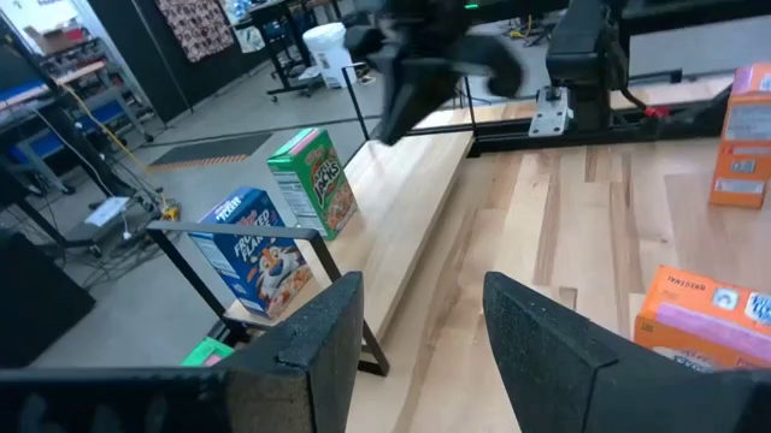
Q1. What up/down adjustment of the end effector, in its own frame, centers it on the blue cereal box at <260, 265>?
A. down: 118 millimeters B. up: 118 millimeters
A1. A

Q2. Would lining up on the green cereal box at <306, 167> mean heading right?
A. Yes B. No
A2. B

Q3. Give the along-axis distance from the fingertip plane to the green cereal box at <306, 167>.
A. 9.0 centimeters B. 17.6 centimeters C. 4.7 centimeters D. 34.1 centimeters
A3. D

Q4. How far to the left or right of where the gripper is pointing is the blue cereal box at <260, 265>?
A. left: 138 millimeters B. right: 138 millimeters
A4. A

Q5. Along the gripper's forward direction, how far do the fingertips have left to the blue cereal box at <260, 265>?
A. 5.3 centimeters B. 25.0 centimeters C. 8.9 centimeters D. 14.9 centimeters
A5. B

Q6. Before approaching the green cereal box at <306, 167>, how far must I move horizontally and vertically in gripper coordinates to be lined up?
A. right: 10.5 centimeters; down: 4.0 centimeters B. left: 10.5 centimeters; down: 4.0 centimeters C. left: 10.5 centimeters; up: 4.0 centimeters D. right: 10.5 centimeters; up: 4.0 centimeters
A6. B

